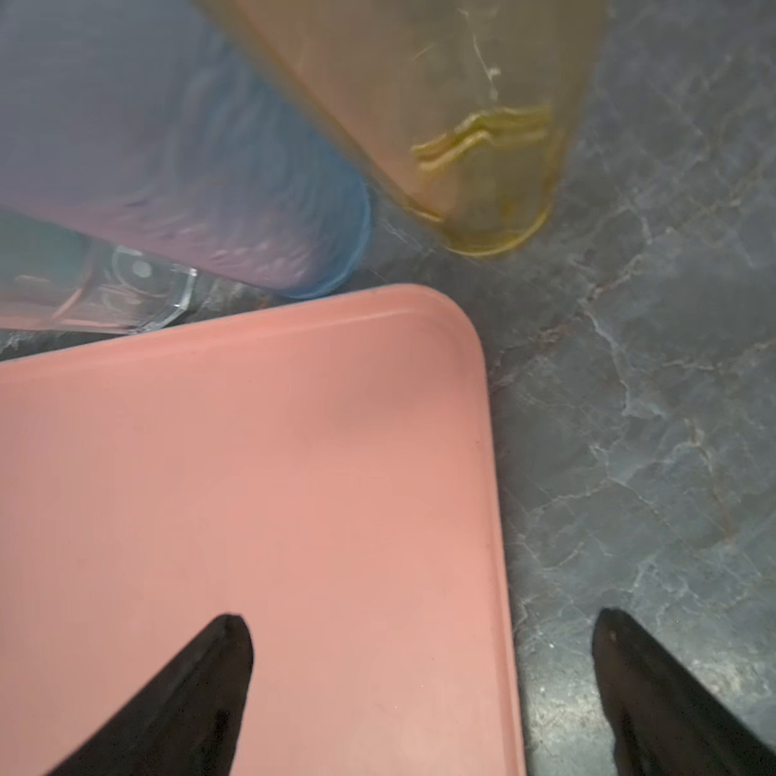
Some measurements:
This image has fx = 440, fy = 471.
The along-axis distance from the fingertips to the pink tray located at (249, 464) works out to 0.11 meters.
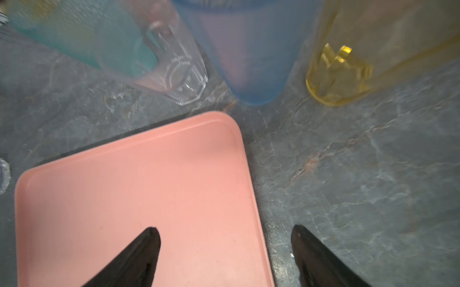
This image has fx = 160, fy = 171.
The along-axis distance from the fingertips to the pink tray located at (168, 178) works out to 0.11 meters.
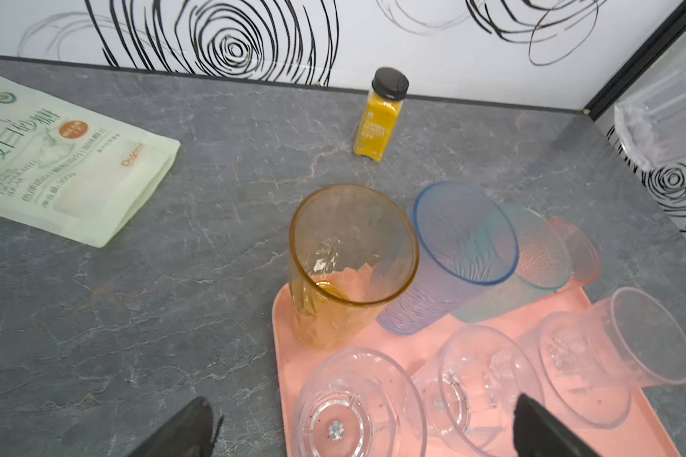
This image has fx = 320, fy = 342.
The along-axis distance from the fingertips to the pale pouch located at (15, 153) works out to 0.25 meters.
